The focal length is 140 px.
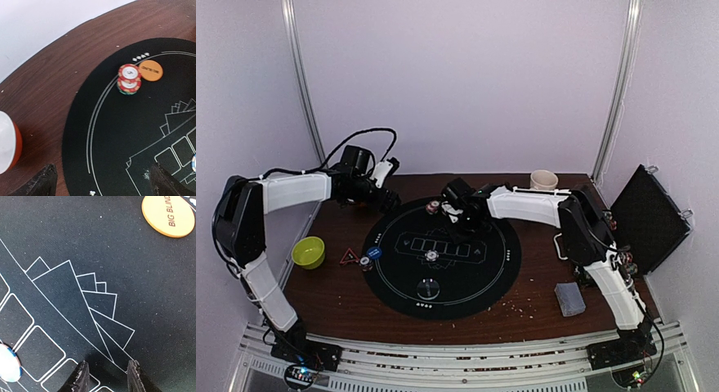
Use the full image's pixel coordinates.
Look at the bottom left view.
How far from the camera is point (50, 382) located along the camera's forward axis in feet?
0.32

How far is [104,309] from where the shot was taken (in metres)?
0.10

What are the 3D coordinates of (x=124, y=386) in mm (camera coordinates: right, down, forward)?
(20, 74, 92)

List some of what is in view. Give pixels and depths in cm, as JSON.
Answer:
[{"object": "white-and-blue chip", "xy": [5, 362], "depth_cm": 10.0}]

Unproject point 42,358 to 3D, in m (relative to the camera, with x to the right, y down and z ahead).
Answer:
(-0.045, 0.052, 0.099)

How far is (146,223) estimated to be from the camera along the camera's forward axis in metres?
0.10

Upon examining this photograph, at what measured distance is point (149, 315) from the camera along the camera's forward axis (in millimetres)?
93

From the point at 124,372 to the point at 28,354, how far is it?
0.259 ft

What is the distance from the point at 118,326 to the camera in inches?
3.72

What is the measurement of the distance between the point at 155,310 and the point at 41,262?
9.3cm

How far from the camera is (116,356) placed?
94 millimetres

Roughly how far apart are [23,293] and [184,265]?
130 millimetres

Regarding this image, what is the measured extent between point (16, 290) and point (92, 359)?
81mm

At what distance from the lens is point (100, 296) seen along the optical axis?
0.316 feet

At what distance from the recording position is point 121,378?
9.3 cm
